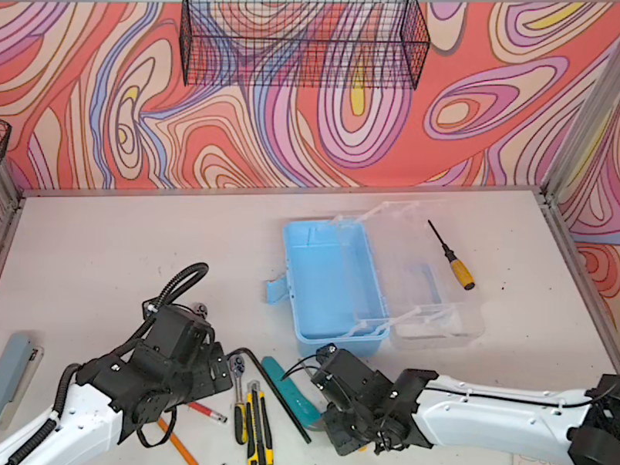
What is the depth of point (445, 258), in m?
0.982
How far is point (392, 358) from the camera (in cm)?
98.9
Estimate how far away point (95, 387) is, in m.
0.564
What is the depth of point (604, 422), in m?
0.500
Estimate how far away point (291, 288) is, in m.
0.991
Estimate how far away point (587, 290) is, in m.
1.138
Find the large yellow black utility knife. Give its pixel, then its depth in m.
(260, 459), 0.854 m
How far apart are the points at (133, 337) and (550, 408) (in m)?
0.444
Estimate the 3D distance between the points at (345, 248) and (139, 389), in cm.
64.1
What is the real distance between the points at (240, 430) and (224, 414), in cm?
4.0
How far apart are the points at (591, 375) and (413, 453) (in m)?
0.358
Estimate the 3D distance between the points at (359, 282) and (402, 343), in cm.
14.0
